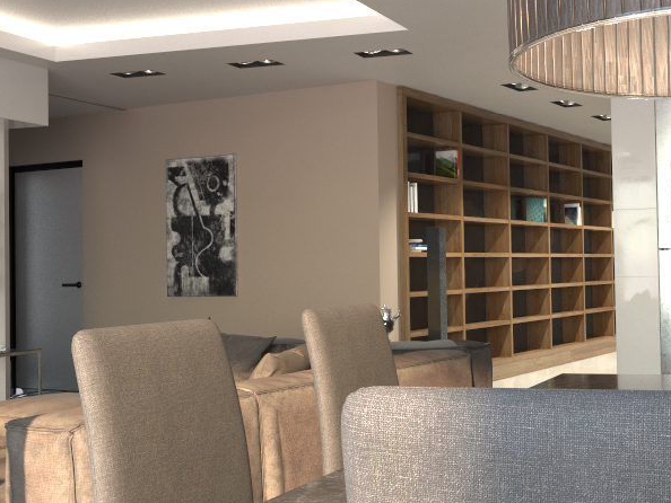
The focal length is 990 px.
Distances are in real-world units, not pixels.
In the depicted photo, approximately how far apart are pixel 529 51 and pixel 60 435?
5.76ft

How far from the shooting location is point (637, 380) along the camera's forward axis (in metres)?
2.38

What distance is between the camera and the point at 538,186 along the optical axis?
10180 mm

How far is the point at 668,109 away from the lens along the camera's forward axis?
7066 millimetres

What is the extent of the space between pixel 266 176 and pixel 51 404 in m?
3.41

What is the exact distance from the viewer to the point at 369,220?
770 centimetres

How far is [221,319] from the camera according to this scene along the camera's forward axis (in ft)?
28.2

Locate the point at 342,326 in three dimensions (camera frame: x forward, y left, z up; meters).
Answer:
(2.35, -0.02, -0.17)

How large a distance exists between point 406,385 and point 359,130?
4.03 metres

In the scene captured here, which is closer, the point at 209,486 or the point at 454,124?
the point at 209,486

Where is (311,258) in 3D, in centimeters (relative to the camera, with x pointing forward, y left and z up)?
(804, 18, -6)

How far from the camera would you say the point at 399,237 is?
25.8 feet

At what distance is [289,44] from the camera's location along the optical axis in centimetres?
653

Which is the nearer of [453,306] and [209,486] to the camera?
[209,486]

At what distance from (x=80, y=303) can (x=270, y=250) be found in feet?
7.42

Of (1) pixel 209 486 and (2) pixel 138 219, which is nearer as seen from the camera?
(1) pixel 209 486

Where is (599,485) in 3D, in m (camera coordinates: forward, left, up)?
(0.65, -0.17, -0.16)

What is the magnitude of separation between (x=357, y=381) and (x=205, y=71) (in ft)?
17.9

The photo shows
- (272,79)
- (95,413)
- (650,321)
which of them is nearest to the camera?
(95,413)

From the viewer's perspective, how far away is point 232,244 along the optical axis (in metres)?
8.48

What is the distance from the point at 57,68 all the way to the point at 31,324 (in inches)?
132

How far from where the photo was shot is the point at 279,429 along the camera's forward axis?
3.41 m

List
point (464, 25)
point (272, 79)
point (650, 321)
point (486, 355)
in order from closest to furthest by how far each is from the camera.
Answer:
1. point (486, 355)
2. point (464, 25)
3. point (650, 321)
4. point (272, 79)
